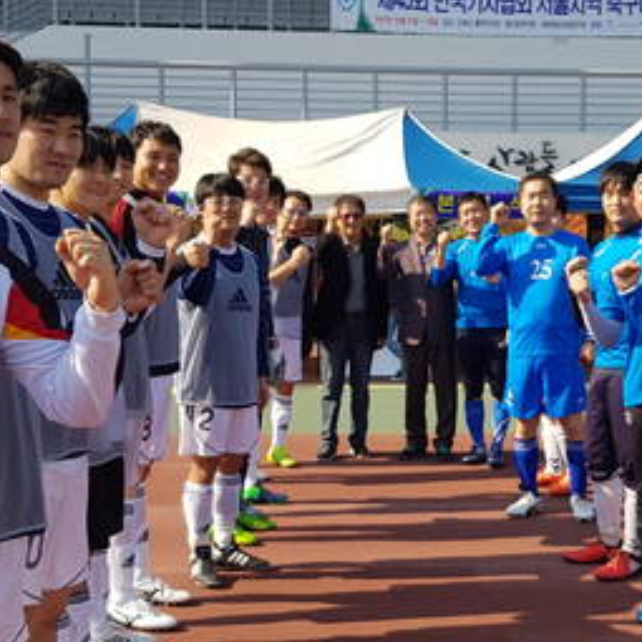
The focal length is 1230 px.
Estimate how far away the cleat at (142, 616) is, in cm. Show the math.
Opposite edges: (109, 602), (173, 631)
True span ≈ 27.2 cm
Apparent span = √((173 − 109)² + (631 − 602)²) = 70 px
Distance from the camera = focal length × true span / apparent span = 1230 × 27.2 / 70 = 477.9 cm
